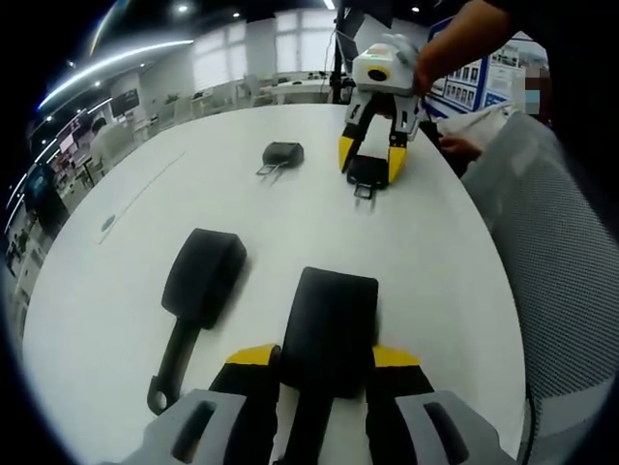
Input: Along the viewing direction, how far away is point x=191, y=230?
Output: 20.5 centimetres
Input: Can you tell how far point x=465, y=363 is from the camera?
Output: 11.1 centimetres
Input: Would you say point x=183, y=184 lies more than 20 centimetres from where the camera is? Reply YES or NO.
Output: YES
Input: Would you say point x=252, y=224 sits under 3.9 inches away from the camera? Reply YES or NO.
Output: NO
